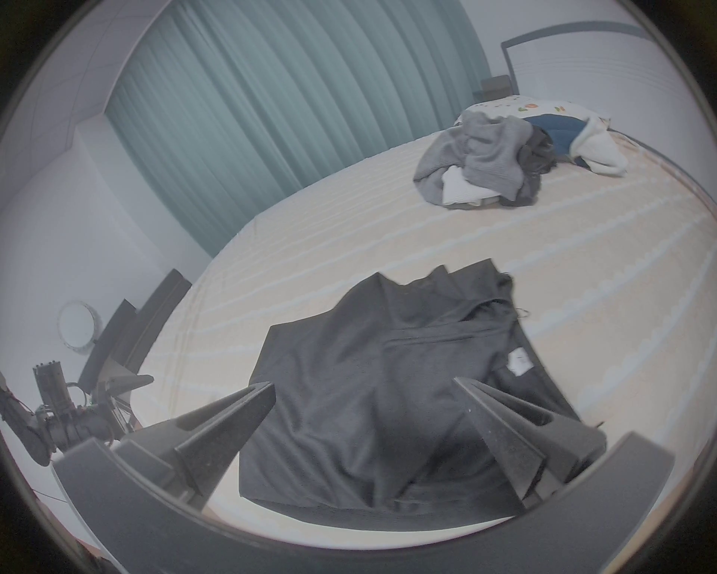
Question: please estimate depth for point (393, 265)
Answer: 10.8 in

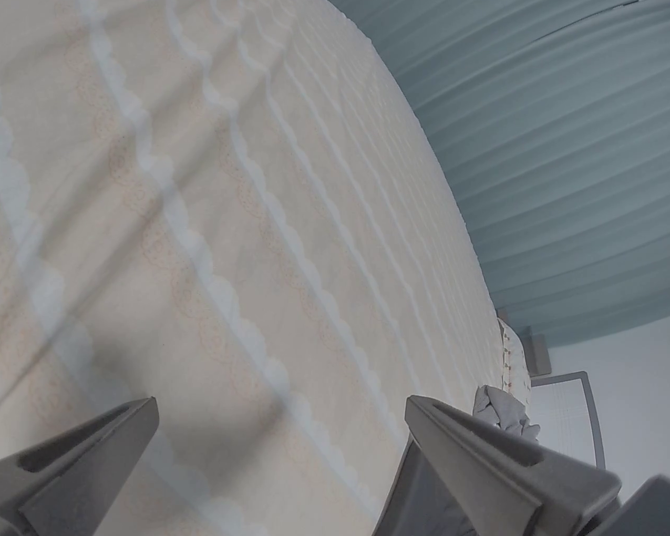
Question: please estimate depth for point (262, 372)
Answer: 5.8 in

